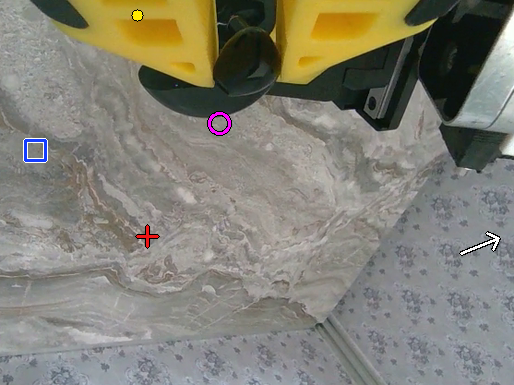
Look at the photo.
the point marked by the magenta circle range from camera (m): 0.387
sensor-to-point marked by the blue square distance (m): 0.315
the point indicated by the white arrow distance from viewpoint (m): 0.596
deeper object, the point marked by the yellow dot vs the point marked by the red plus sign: point marked by the red plus sign
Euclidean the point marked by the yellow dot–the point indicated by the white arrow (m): 0.688
